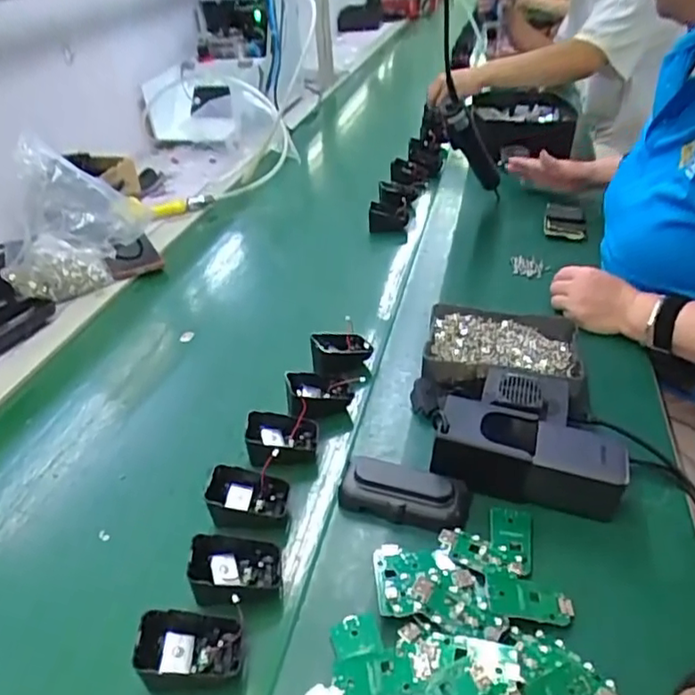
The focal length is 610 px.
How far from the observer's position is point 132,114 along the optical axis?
139.1 cm

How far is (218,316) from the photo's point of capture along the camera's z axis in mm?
1161

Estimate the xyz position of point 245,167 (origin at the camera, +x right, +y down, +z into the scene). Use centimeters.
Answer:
(-22.5, -39.7, 134.8)

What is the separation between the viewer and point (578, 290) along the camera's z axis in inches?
29.17

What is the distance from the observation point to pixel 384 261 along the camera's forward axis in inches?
40.73

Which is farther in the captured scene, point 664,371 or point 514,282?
point 514,282

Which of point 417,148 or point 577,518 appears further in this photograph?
point 417,148

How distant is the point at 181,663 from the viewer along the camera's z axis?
40.9cm

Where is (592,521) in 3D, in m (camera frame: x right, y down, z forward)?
(0.206, 0.147, 0.514)

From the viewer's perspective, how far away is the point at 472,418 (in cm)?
52.9

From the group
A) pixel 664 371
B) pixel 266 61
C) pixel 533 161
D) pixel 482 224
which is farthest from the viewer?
pixel 266 61

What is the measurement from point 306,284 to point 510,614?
743 millimetres

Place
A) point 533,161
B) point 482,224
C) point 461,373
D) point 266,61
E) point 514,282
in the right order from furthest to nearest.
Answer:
1. point 266,61
2. point 533,161
3. point 482,224
4. point 514,282
5. point 461,373

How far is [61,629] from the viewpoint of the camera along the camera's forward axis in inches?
21.28

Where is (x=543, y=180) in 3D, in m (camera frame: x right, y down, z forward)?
(0.360, -0.306, 1.118)

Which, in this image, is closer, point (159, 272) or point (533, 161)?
point (159, 272)

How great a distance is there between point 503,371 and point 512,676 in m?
0.284

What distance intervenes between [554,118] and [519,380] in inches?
37.74

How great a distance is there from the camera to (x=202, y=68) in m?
1.489

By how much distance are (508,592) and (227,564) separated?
209 mm

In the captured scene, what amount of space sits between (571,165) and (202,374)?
79.3 cm

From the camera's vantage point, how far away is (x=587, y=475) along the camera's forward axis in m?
0.490

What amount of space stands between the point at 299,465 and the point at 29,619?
0.882ft
